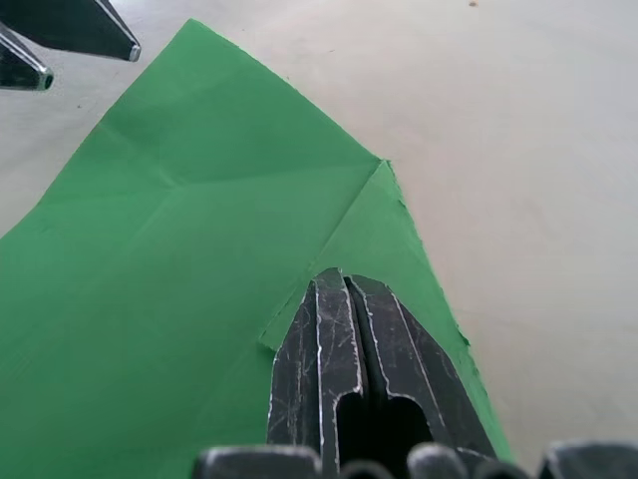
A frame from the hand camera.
How far does the spot at (210, 200) lie from the point of view of this shot?
Answer:
129 mm.
dist the spot at (53, 233) to the spot at (210, 200)?
Answer:
53 mm.
Now find how far the spot at (397, 366) is from the spot at (366, 204).
Answer:
72 mm.
Find the depth of the spot at (53, 233).
Answer:
128 mm.
Depth of the spot at (89, 272) from the viewer?
Answer:
118 mm.
What's the spatial distance between the spot at (380, 263) and the spot at (111, 221)?
Answer:
88 mm.
